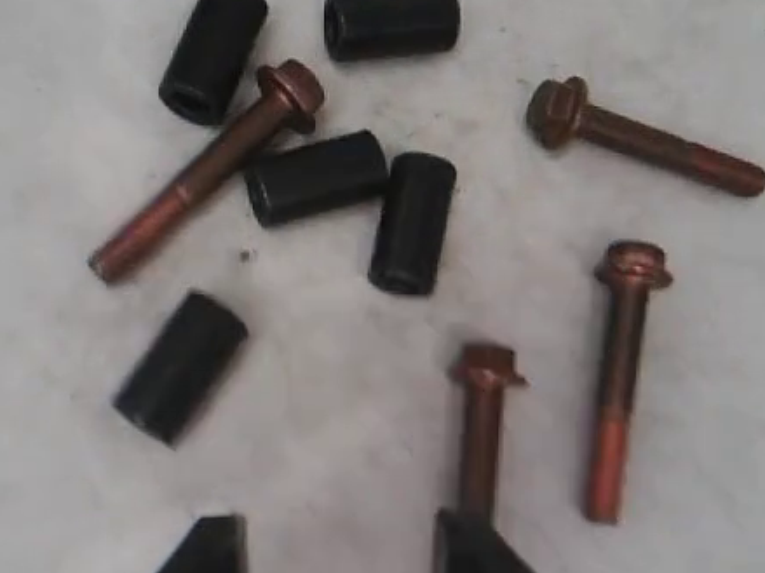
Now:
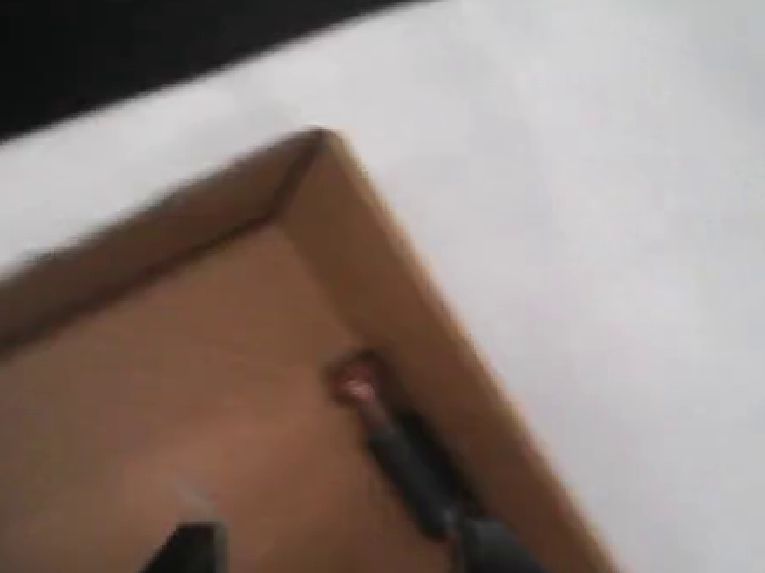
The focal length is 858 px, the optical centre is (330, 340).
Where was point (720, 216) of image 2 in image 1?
out of view
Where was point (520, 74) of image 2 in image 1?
out of view
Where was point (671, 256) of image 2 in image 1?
out of view
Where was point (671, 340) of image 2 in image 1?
out of view
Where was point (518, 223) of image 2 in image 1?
out of view
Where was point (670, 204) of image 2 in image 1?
out of view
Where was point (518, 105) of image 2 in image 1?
out of view
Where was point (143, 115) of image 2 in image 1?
out of view
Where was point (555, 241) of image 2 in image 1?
out of view
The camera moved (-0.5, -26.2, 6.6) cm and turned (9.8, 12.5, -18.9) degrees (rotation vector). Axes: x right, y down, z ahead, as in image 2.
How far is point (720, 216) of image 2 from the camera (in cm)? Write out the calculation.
Same point in image 1: out of view, so can't triangulate
Estimated depth ≈ 32.1 cm
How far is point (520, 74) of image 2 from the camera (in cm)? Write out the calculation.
Same point in image 1: out of view, so can't triangulate
Estimated depth ≈ 28.5 cm
